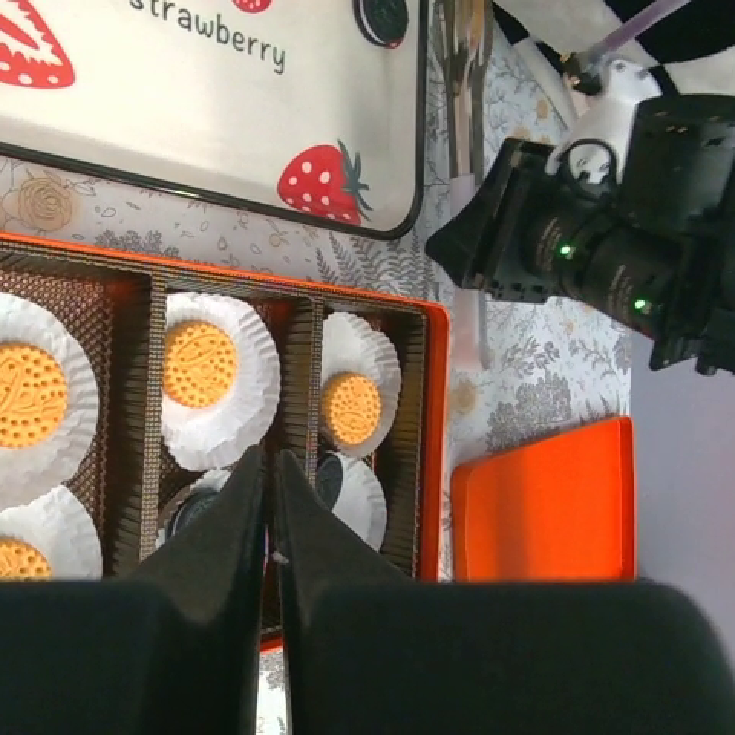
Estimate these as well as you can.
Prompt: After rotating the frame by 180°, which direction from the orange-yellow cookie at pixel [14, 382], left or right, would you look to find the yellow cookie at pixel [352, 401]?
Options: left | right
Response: left

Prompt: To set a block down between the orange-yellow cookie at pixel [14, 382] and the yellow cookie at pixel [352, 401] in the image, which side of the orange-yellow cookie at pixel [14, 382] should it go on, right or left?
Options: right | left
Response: right

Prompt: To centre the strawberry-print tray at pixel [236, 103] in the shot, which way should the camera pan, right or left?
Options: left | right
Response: left

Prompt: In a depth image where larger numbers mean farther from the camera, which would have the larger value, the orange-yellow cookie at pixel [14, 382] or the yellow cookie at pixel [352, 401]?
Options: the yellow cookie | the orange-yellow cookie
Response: the yellow cookie

